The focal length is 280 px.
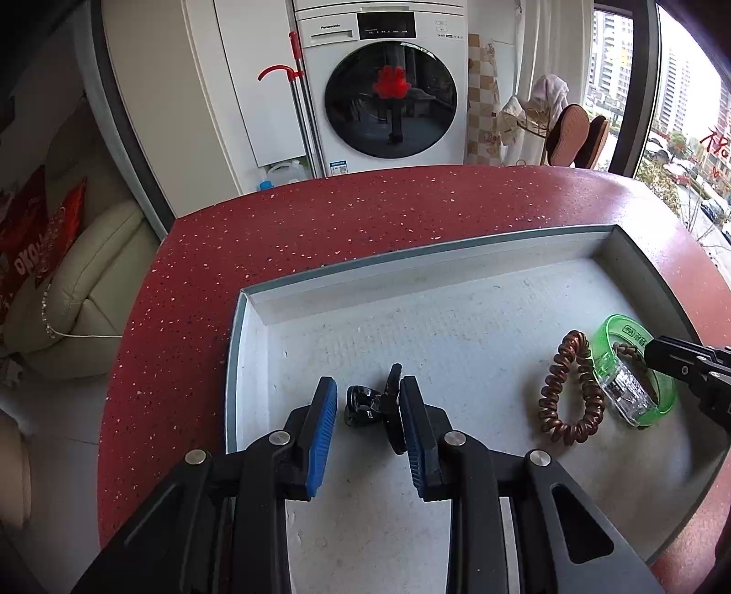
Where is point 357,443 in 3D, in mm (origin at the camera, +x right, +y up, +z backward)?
(-5, -63, -127)

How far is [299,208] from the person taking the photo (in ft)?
0.860

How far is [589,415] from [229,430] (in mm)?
170

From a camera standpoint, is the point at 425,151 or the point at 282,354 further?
the point at 425,151

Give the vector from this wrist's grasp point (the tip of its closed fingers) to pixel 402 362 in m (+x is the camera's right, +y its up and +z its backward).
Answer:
(0.018, 0.008, -0.020)

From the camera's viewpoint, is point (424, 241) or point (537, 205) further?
point (537, 205)

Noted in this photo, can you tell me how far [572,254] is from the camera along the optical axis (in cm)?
17.7

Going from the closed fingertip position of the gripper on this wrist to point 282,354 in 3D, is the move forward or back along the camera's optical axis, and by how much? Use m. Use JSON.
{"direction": "forward", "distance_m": 0.030}

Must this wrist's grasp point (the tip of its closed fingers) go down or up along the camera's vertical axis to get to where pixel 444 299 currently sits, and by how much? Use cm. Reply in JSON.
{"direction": "up", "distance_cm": 4.3}

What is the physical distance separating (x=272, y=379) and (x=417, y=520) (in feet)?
0.351

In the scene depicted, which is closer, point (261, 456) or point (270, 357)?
point (261, 456)

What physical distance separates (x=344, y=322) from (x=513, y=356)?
101mm

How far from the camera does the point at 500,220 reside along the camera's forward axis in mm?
225

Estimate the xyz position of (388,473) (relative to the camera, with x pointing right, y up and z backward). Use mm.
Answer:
(9, -75, -117)

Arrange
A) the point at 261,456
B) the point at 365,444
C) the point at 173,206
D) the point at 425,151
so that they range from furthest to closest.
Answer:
the point at 425,151 → the point at 173,206 → the point at 365,444 → the point at 261,456

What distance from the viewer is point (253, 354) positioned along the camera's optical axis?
0.146 m

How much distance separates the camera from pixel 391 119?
0.879 m

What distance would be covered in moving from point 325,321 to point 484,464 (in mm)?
126

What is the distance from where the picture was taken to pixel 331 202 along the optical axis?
0.857 ft

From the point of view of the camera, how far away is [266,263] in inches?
8.57

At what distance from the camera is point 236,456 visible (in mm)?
72

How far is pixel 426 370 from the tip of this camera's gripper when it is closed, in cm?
3.4

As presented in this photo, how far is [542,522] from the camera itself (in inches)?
1.62

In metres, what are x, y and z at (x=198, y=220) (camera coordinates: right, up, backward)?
(-0.204, 0.111, -0.281)

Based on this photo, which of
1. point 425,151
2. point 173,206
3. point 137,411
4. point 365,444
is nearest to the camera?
point 365,444

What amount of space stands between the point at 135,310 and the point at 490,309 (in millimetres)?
306

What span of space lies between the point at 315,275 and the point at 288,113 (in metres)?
1.019
